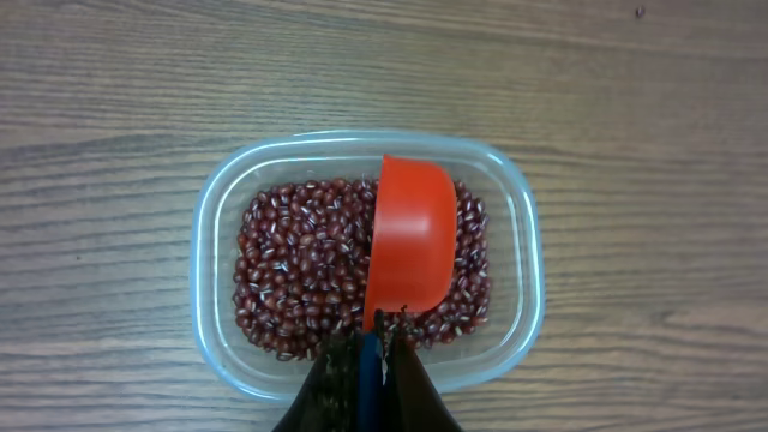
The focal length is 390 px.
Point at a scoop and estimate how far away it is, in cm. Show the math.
Position in the image: (414, 221)
Edge pixels: (406, 307), (423, 160)
Size in pixels = √((423 - 406)² + (307 - 160)²) = 148 px
Actual size ≈ 5.3 cm
Depth = focal length × actual size / size in pixels = 390 × 5.3 / 148 = 14.0 cm
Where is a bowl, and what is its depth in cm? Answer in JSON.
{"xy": [337, 154], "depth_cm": 18.3}
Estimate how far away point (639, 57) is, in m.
0.302
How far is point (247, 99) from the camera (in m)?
0.247
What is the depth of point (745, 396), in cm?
27.9
